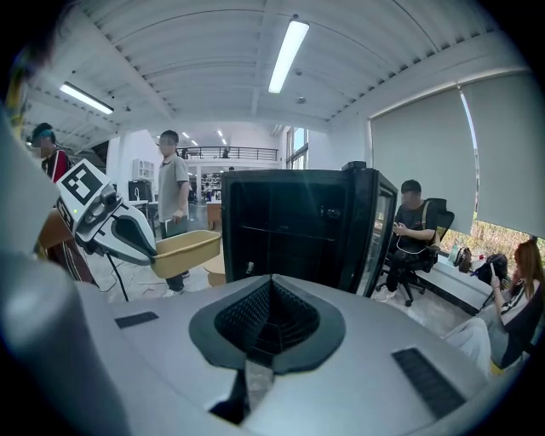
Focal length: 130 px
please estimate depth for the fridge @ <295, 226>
It's about 0.3 metres away.

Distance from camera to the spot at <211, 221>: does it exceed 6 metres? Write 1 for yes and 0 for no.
0

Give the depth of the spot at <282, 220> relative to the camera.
Looks like 0.4 metres.

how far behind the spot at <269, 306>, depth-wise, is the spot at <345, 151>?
by 2.2 metres

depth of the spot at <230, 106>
Roughly 2.1 metres.

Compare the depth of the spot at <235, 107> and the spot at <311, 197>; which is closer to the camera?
The spot at <311, 197> is closer.

